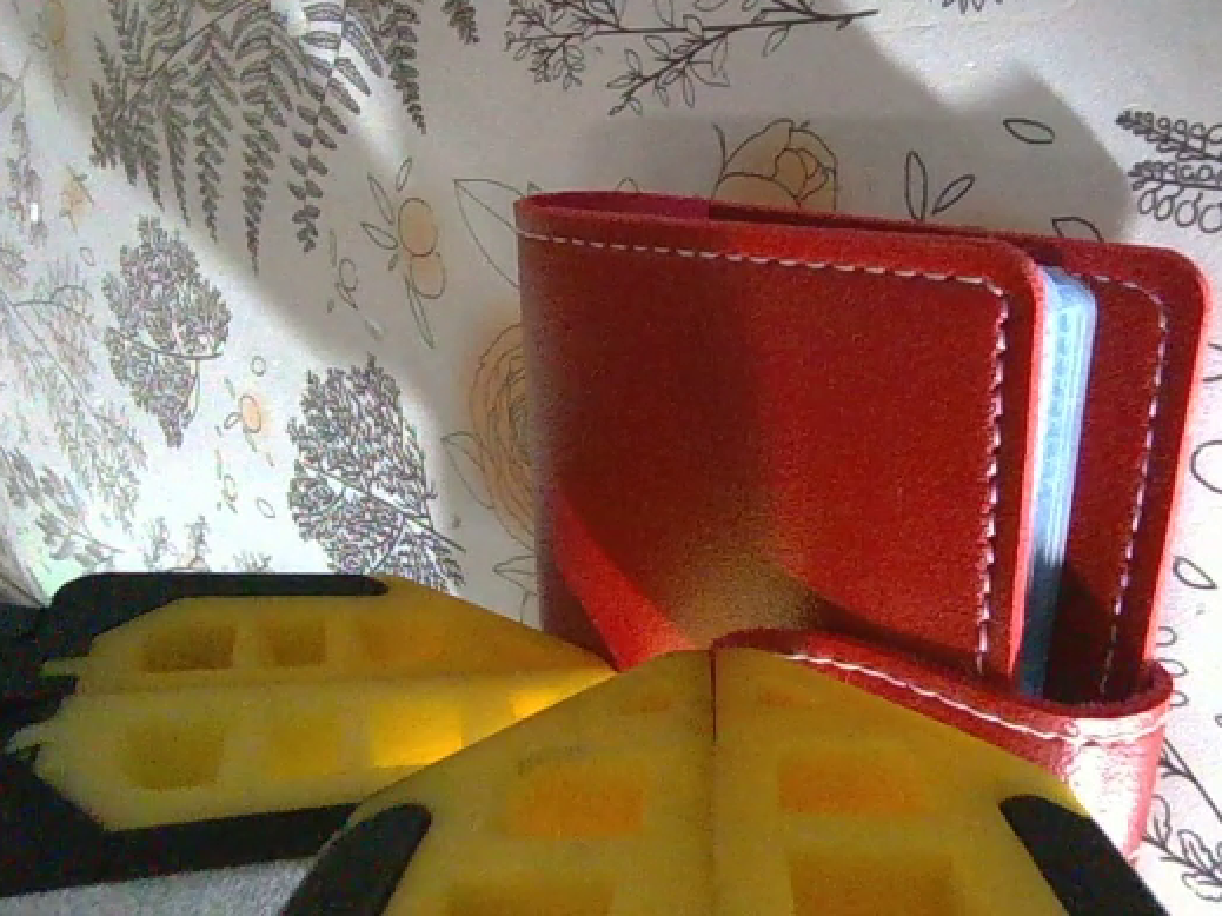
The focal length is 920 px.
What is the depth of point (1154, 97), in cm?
8.6
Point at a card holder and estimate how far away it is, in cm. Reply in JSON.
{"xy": [780, 403], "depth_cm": 9.4}
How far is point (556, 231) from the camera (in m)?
0.11
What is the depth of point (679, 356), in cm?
10.1
